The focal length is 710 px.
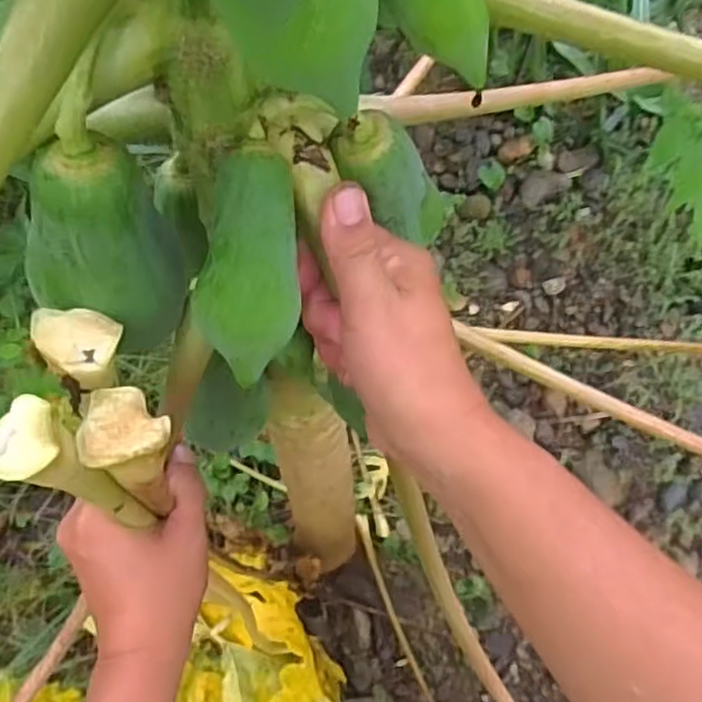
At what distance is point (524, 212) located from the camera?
5.012 ft

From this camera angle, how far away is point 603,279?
1.45 meters

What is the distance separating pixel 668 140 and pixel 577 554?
106.0 cm

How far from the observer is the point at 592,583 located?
27.0 cm

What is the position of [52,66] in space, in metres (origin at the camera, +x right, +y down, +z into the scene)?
(-0.071, -0.067, 0.171)

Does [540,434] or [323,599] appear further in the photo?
[540,434]

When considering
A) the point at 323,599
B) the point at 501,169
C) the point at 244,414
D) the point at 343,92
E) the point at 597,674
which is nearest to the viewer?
the point at 343,92

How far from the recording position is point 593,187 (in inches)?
59.13

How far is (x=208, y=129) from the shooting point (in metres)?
0.30

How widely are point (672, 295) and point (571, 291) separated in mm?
187

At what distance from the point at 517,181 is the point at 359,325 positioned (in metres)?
1.35

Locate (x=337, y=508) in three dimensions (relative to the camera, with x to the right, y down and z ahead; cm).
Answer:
(-1.6, 19.2, 85.6)

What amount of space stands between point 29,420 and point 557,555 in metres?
0.20

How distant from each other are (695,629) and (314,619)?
1.01 m

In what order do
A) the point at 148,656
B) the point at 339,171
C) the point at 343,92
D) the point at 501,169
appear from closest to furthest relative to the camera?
1. the point at 343,92
2. the point at 339,171
3. the point at 148,656
4. the point at 501,169

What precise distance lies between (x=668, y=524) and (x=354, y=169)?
3.827 ft

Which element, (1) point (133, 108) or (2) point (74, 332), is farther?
(1) point (133, 108)

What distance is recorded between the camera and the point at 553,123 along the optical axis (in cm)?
160.9

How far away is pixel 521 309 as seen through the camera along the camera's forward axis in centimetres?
144.8

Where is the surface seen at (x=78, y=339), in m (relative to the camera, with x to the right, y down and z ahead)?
(-0.110, -0.004, 0.285)

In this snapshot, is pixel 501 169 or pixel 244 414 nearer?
pixel 244 414

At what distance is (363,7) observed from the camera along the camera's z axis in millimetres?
206

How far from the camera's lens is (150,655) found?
347 millimetres
